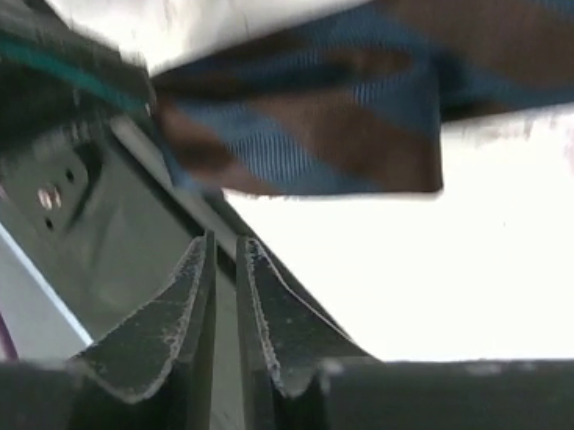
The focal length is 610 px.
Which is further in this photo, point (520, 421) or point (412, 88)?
point (412, 88)

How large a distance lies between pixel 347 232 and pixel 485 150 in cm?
5.9

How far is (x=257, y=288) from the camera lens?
0.353 ft

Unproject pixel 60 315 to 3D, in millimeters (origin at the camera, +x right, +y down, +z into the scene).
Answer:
(-133, 58, 352)

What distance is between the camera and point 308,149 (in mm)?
171

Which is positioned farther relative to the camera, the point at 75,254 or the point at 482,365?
the point at 75,254

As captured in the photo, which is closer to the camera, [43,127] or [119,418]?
[119,418]

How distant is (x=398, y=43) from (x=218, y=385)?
112mm

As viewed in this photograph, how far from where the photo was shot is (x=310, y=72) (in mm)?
182

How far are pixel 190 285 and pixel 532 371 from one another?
0.08 metres

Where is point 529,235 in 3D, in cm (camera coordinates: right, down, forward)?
(7.0, 0.5, 18.5)

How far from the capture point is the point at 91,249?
0.31m

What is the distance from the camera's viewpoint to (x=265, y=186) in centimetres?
18.5

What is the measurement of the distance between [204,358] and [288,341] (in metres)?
0.01

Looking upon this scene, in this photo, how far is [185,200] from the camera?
0.881 feet

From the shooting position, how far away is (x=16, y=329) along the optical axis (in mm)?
392

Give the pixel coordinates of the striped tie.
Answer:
(488,39)

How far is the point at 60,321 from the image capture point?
35.4 cm
